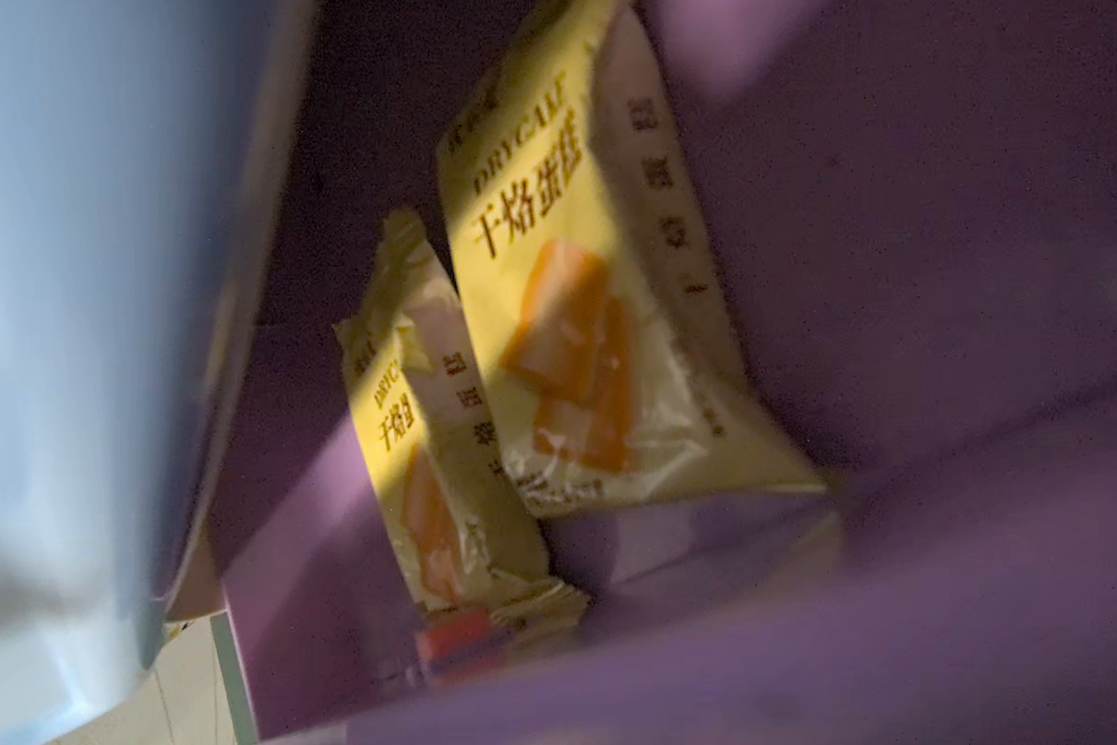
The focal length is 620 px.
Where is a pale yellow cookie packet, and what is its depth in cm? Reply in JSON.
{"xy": [632, 418], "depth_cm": 9.4}
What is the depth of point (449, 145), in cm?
11.5
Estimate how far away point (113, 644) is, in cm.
11.6
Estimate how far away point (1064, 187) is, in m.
0.061
